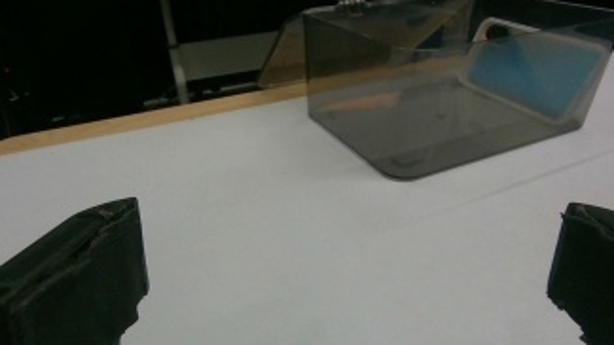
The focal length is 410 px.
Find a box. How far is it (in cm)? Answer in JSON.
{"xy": [451, 76], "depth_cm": 28.0}
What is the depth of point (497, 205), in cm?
29.0
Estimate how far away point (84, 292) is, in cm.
6.8
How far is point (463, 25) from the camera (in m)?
0.473
